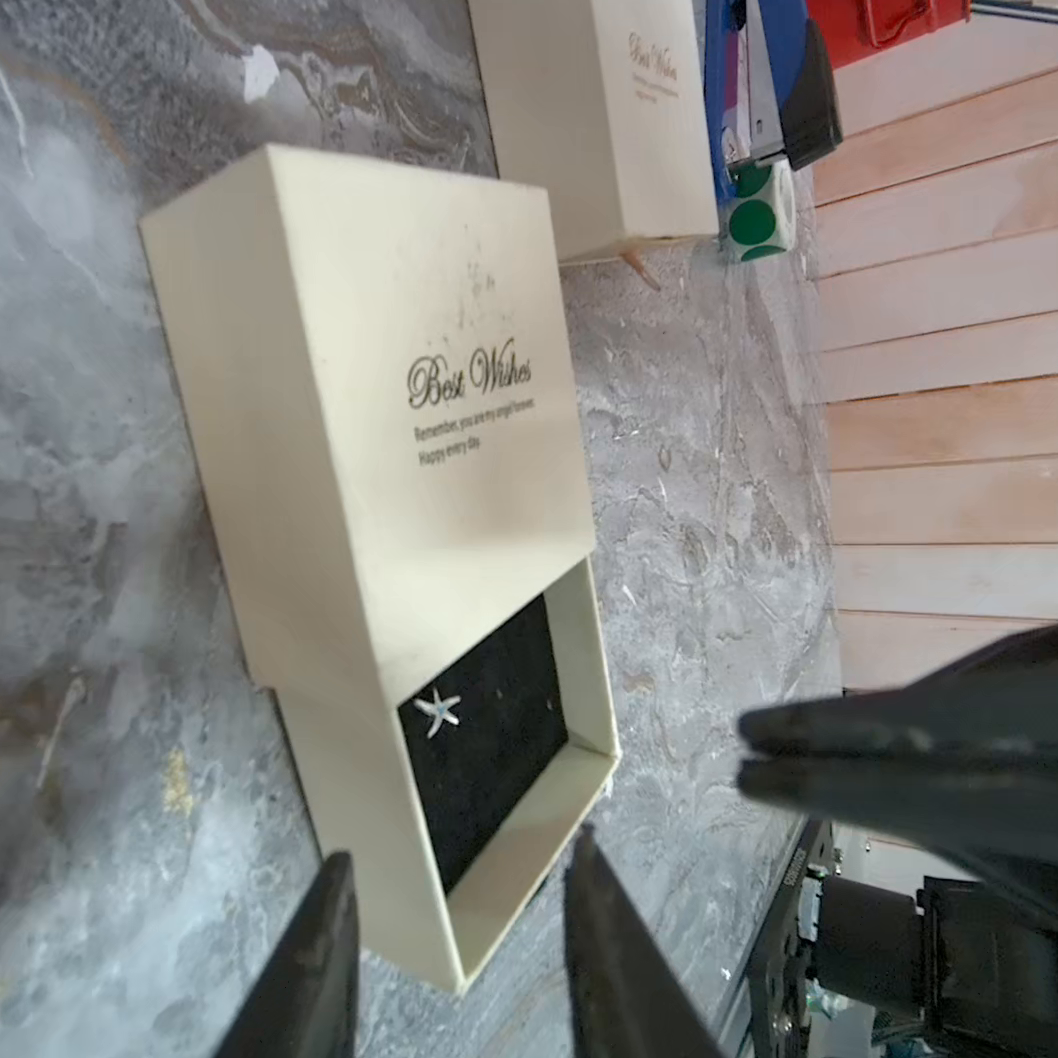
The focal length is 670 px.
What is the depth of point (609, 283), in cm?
25.4
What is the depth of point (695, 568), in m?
0.32
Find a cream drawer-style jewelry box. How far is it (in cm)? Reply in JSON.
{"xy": [383, 374], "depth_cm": 10.4}
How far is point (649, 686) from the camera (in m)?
0.27
